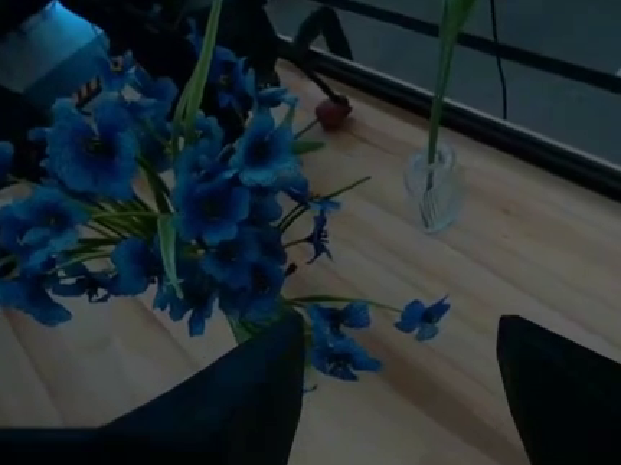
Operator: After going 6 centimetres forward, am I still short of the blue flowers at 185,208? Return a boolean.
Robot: true
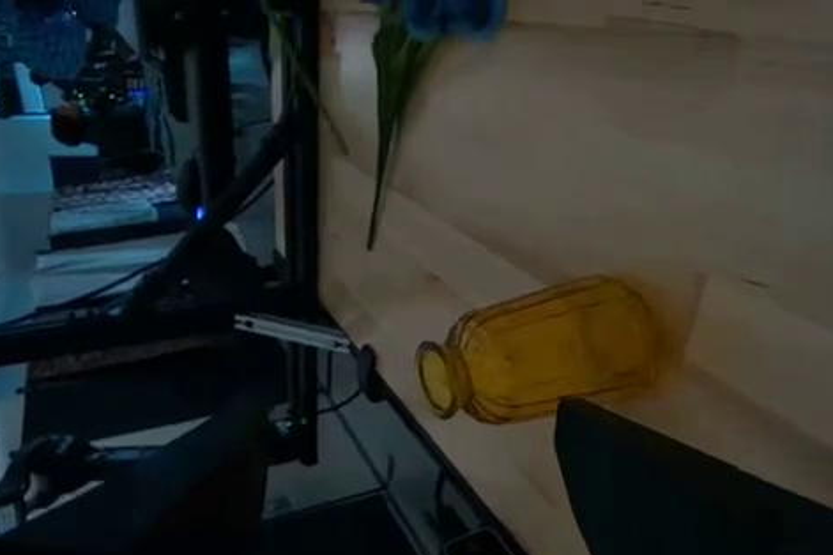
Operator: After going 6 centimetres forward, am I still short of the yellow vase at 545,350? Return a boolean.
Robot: true
